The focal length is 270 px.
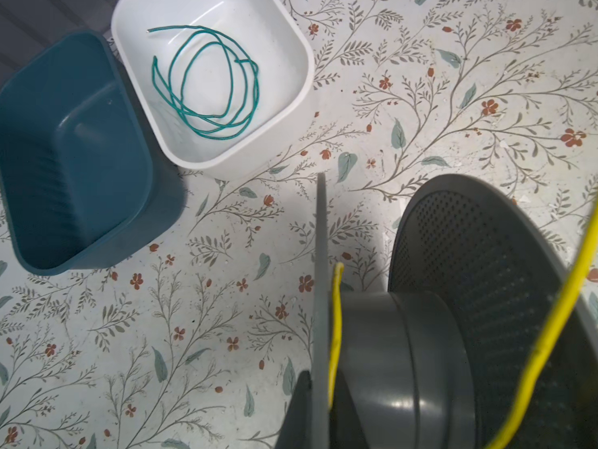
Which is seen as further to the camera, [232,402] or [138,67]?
[138,67]

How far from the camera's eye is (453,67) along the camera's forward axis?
27.5 centimetres

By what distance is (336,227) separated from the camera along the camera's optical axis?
10.78 inches

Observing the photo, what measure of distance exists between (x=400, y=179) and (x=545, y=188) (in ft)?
0.42

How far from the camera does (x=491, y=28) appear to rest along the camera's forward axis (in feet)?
0.89

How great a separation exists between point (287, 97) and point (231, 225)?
15.1 cm

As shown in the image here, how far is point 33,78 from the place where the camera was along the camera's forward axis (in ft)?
1.16

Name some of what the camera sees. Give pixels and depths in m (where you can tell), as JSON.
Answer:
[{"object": "green cable", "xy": [221, 129]}, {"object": "white bin", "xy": [292, 59]}, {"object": "thin flange", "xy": [321, 261]}, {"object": "teal bin", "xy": [70, 156], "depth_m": 0.384}]

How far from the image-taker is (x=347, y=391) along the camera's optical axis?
80 mm

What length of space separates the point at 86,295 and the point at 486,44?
51.4 centimetres

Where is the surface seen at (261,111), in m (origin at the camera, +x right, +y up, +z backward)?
(-0.042, 0.121, -0.322)

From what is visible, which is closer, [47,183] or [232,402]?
[232,402]

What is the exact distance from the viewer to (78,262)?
0.883 feet

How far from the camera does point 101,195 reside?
0.36 m

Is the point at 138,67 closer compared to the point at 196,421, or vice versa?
the point at 196,421

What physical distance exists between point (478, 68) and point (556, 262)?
0.27 m

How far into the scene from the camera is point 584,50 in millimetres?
244

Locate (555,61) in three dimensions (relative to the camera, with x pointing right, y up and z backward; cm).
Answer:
(25.1, 14.9, -24.9)
